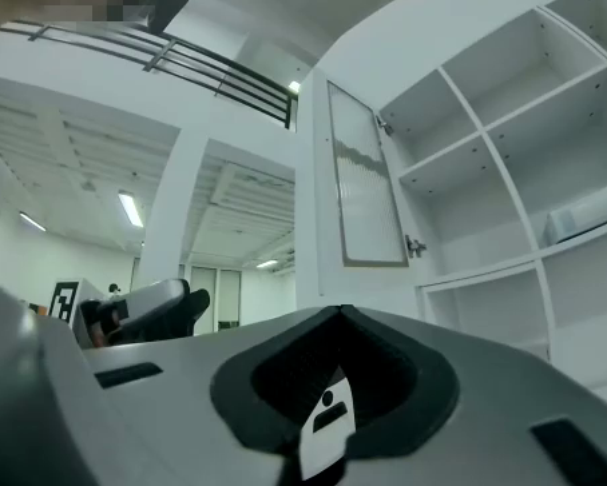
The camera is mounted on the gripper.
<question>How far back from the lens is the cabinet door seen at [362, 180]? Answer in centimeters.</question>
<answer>It's about 45.0 cm away.</answer>
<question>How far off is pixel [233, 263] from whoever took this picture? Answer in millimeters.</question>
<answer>Roughly 6183 mm from the viewpoint.</answer>
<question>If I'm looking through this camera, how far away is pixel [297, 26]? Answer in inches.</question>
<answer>101.6 in or so.</answer>
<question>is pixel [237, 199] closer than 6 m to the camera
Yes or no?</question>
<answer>Yes</answer>
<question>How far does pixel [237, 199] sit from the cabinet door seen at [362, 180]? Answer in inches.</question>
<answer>The distance is about 96.4 in.</answer>
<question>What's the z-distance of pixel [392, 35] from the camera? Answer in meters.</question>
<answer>The depth is 0.856 m.</answer>
